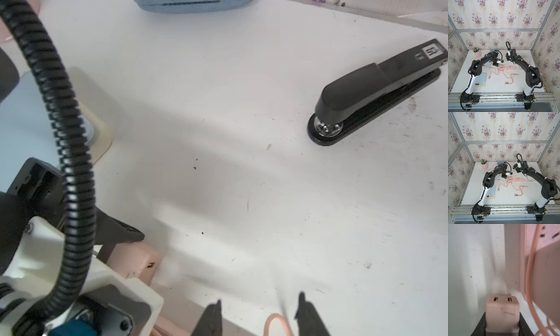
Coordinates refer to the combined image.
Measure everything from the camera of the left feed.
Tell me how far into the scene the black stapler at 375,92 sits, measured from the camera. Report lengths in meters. Roughly 0.224 meters.
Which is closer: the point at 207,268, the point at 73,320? The point at 73,320.
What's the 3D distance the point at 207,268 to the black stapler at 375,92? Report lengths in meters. Roughly 0.213 meters.
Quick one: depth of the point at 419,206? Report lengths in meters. Roughly 0.238 meters.
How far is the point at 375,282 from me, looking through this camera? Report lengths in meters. Roughly 0.229 meters.
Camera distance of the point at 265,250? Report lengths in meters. Roughly 0.258 meters.
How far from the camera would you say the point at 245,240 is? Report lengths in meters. Roughly 0.265 meters.
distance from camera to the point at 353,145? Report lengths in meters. Roughly 0.269 meters.
